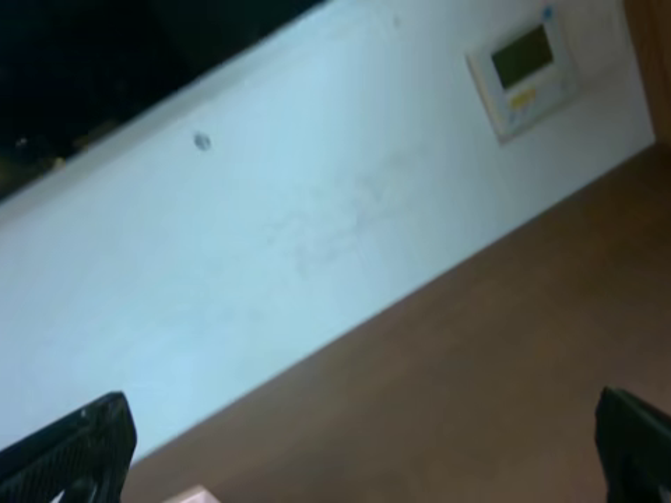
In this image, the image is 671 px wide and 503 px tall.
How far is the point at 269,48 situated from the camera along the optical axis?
1.758 ft

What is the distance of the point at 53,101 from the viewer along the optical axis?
20.30 inches

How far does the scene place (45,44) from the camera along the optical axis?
1.631 ft

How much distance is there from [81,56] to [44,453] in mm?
553

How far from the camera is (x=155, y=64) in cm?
52.2

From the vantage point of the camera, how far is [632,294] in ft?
1.505

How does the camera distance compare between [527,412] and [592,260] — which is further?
[592,260]

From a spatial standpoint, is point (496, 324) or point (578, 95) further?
point (578, 95)

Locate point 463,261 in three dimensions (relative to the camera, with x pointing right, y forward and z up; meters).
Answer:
(0.190, 0.667, -0.016)

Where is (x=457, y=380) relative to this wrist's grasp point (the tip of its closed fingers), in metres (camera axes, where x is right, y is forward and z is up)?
(0.129, 0.391, -0.106)

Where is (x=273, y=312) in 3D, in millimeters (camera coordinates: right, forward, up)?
(-87, 644, -86)

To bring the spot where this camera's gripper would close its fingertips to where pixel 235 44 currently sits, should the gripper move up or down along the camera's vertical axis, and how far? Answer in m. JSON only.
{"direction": "up", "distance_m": 0.276}

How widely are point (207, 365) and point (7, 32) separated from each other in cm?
45.7

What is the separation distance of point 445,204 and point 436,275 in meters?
0.108

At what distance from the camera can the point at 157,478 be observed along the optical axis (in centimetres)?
61.5

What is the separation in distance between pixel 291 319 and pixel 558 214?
41.3 cm

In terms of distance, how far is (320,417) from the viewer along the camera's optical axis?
550 millimetres

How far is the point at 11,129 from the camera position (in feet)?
1.695

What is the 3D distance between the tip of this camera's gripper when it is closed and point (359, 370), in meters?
0.505

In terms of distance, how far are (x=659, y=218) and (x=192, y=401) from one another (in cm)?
66.6

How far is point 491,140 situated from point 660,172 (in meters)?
0.235

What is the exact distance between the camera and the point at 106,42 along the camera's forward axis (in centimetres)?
50.7

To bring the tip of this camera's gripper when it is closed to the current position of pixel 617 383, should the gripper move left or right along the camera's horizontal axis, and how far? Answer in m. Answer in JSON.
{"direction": "right", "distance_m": 0.245}

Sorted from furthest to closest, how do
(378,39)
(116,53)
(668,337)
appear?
1. (378,39)
2. (116,53)
3. (668,337)

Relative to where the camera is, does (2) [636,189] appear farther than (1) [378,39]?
Yes

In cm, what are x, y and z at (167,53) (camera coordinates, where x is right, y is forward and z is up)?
(-19.1, 52.0, 22.5)

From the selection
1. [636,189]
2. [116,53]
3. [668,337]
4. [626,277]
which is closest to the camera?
[668,337]
